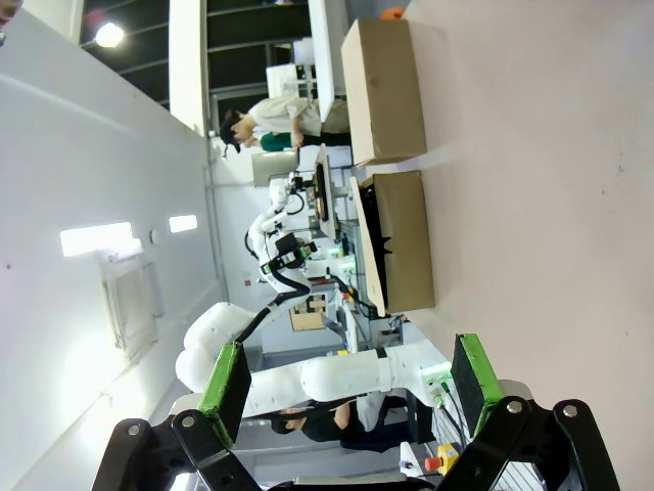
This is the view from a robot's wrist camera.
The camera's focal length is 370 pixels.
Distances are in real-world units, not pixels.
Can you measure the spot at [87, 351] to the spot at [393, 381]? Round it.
I get 2.2 meters.
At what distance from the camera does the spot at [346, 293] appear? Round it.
2.7 meters.
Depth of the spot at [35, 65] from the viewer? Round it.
About 1.5 meters from the camera.
